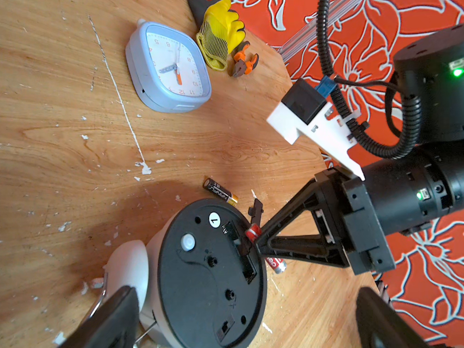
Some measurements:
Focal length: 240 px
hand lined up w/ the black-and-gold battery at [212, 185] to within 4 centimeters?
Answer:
nope
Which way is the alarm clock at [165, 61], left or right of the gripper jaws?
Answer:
left
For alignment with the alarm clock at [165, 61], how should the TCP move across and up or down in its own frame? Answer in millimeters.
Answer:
100 millimeters left / 65 millimeters up
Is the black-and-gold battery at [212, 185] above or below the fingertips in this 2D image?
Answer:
above
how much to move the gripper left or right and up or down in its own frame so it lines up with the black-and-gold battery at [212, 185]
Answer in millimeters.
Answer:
49 millimeters left / 63 millimeters down
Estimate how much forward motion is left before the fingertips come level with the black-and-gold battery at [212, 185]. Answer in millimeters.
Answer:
184 millimeters
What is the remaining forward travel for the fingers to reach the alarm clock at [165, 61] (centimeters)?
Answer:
23.0 centimeters
